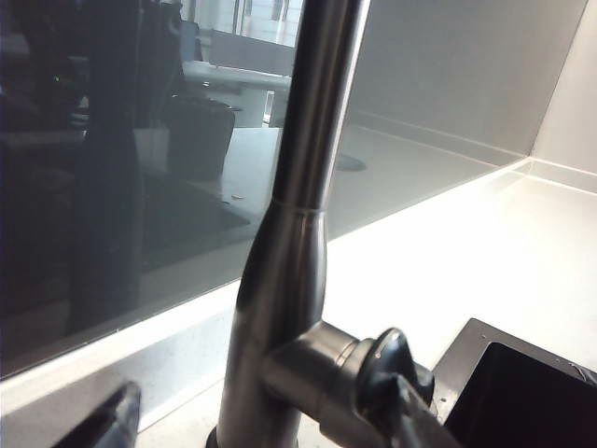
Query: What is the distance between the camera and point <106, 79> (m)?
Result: 0.173 meters.
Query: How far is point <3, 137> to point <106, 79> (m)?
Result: 0.045 meters.
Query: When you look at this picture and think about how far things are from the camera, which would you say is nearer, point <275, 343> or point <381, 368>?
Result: Point <381, 368>.
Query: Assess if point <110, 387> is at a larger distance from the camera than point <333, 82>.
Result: Yes.
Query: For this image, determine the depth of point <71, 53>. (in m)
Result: 0.159 meters.
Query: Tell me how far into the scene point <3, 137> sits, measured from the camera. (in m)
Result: 0.150 meters.
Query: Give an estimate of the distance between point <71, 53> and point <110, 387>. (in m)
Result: 0.150 meters.
